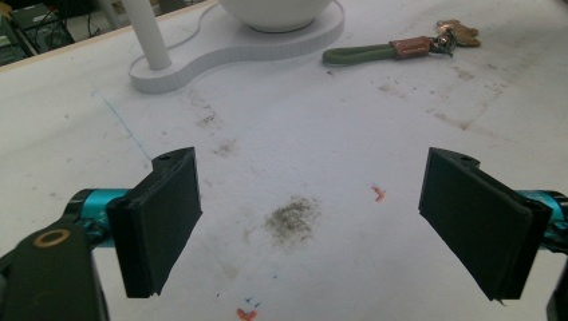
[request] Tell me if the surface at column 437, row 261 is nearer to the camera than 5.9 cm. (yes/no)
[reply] no
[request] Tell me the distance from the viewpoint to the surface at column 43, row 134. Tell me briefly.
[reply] I'd estimate 23.1 cm.
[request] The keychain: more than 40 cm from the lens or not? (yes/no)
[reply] no
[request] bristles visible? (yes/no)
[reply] no
